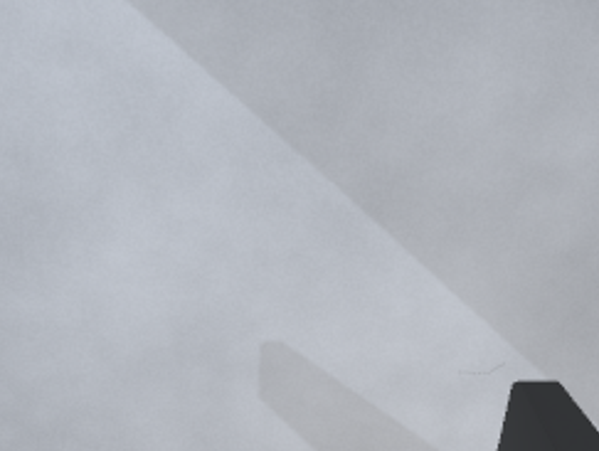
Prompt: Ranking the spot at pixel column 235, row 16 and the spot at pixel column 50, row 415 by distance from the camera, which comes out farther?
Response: The spot at pixel column 50, row 415

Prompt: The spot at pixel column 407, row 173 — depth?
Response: 176 millimetres

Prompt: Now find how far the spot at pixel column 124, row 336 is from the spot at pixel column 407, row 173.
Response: 83 millimetres

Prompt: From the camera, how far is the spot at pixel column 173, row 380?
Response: 197 millimetres

